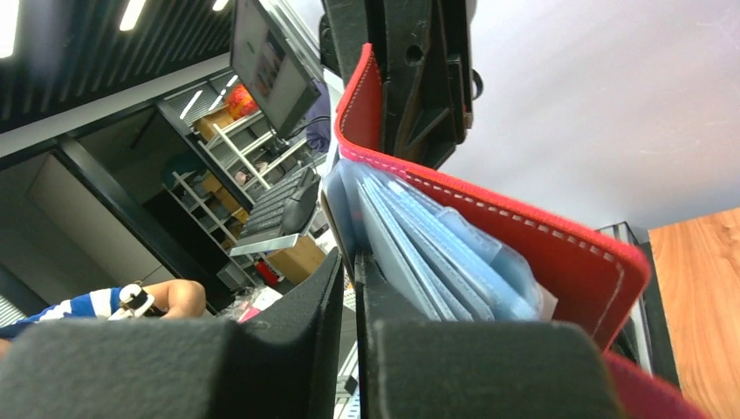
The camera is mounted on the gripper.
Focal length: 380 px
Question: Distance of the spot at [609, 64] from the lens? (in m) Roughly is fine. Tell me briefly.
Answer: Looks like 0.5 meters.

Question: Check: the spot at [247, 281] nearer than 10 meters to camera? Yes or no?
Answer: yes

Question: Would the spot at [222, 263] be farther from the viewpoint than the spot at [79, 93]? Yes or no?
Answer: yes

